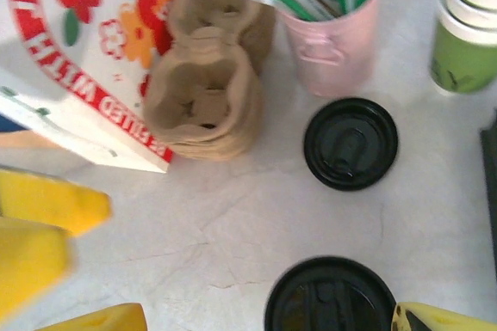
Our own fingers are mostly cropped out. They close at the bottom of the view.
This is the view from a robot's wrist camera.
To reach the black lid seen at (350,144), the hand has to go right.
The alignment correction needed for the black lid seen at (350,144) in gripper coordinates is 8.5 cm right and 3.3 cm down.
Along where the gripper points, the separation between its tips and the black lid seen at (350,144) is 25.9 cm.
